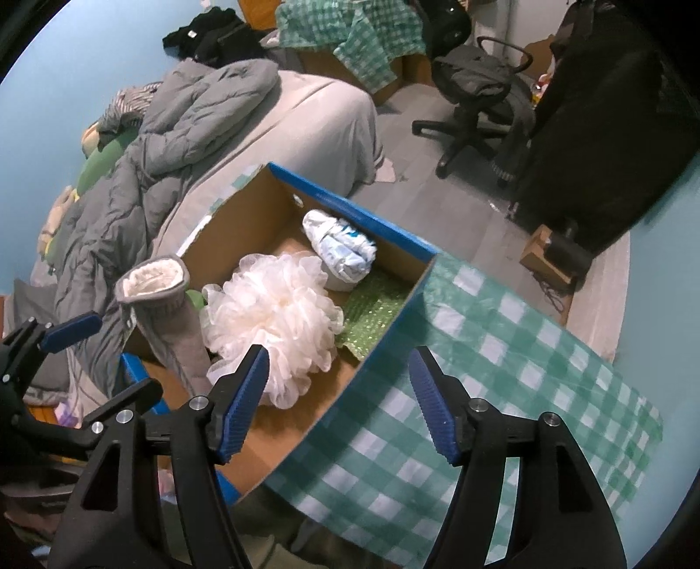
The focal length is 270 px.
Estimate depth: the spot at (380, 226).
9.7 inches
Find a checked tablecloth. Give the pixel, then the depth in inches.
(503, 350), 11.1 inches
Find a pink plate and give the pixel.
can't see any pink plate
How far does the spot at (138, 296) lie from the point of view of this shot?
7.1 inches
